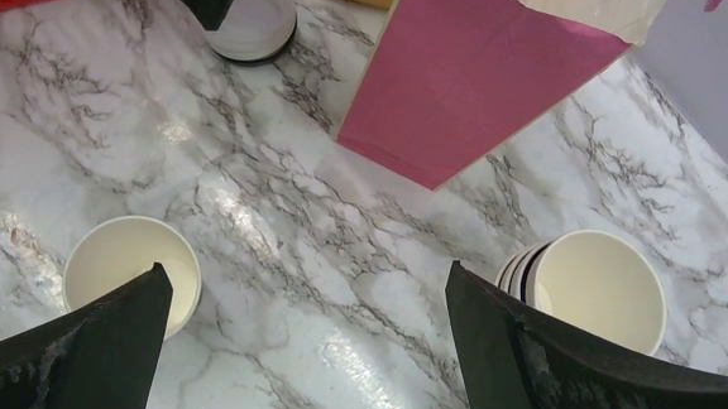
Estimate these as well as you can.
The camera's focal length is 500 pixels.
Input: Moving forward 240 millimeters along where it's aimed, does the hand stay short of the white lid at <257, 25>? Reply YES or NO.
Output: YES.
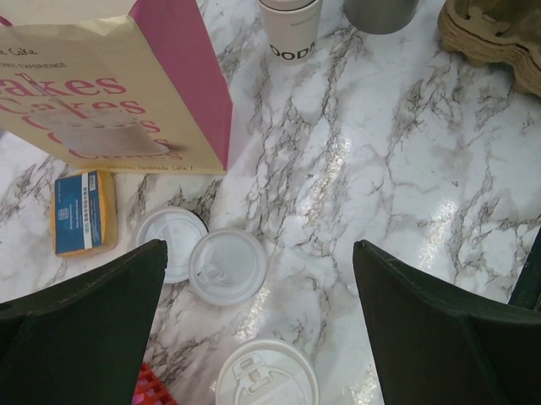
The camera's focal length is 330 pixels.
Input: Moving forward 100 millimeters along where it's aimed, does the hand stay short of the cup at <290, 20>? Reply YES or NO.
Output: YES.
